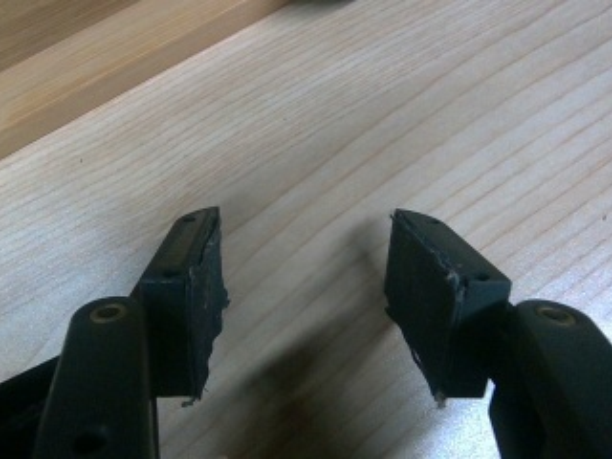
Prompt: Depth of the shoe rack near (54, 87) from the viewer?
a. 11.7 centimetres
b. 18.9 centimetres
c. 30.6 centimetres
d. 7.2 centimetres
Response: a. 11.7 centimetres

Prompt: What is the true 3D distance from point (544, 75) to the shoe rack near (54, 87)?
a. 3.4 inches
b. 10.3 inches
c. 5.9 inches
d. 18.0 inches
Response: c. 5.9 inches

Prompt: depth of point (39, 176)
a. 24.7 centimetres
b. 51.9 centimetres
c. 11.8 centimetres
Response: c. 11.8 centimetres

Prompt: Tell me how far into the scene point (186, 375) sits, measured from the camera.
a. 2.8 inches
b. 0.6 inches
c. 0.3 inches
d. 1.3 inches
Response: a. 2.8 inches

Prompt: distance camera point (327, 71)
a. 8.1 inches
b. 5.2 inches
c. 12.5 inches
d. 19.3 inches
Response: b. 5.2 inches

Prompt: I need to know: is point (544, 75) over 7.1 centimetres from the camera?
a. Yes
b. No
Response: a. Yes

